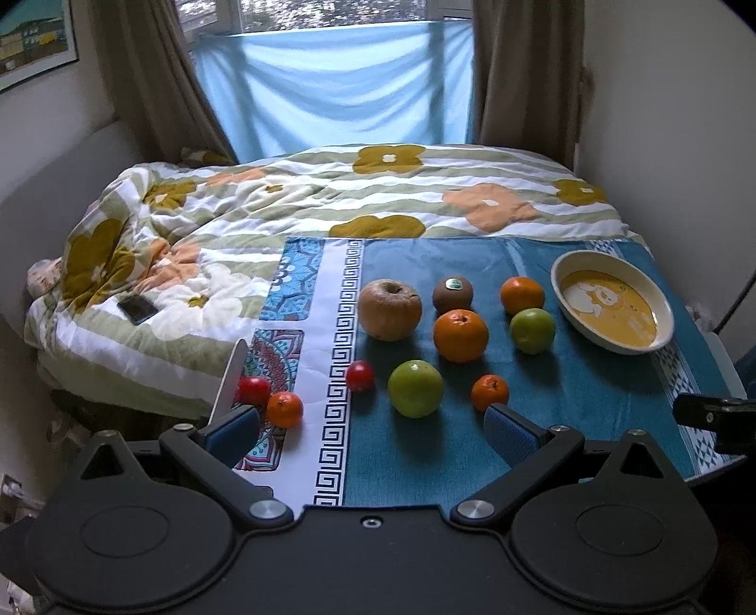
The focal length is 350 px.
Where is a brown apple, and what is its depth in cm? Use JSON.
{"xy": [390, 308], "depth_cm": 38.1}
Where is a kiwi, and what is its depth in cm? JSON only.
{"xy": [452, 293], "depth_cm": 42.4}
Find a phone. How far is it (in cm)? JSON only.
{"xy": [135, 306], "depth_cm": 80.6}
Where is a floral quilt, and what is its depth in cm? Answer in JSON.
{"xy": [193, 240], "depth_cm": 101.2}
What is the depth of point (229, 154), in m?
1.593
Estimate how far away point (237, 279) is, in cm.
85.4
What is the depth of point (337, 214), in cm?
103.8
